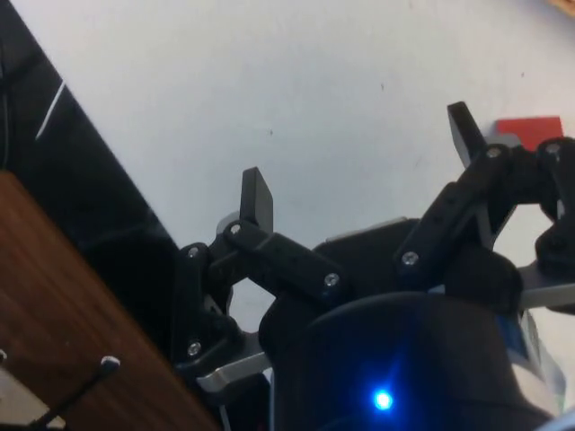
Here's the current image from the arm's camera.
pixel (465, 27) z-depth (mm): 411
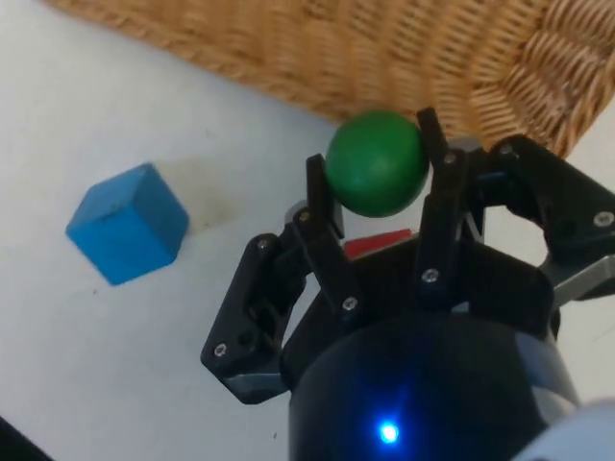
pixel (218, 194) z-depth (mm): 396
